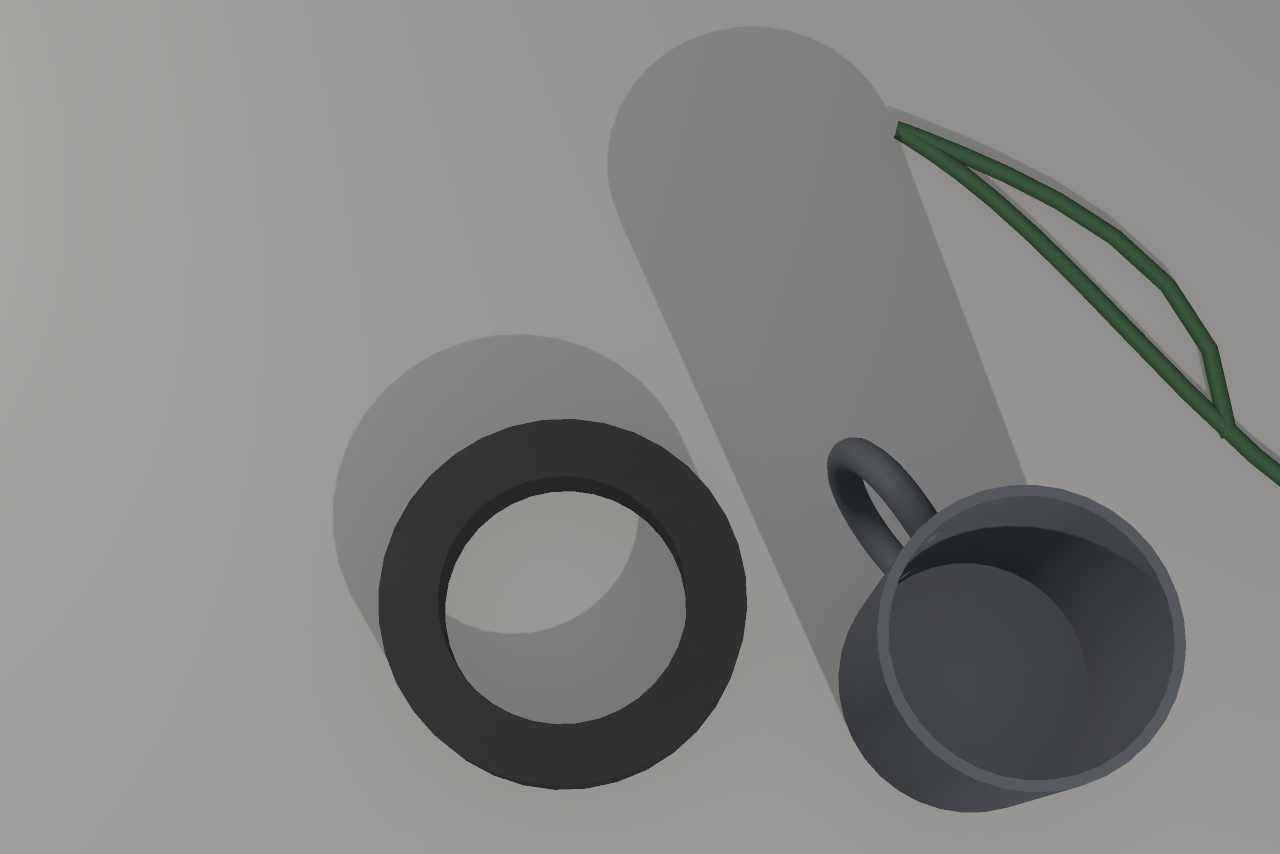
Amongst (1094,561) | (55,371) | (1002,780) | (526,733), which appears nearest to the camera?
(1002,780)

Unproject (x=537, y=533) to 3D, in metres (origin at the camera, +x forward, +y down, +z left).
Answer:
(0.674, 0.034, 0.033)

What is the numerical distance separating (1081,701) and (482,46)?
0.290 meters

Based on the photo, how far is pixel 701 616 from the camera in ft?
2.112

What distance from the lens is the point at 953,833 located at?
65.3cm

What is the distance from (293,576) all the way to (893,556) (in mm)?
189

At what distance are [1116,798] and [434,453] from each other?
23.9cm

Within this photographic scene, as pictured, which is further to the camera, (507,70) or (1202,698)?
(507,70)

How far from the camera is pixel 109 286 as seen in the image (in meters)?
0.693

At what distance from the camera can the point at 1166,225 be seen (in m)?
0.696

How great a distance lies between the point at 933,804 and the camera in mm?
647

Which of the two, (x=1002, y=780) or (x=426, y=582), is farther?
(x=426, y=582)

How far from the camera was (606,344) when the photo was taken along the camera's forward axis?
0.688 meters

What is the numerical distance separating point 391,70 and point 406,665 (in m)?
0.204

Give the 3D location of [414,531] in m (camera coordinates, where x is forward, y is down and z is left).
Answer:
(0.650, 0.032, 0.069)

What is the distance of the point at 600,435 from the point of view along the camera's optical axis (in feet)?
2.154

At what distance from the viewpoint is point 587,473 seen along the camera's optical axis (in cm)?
65.4

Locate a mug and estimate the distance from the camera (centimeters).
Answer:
(1001, 639), 66.2 centimeters
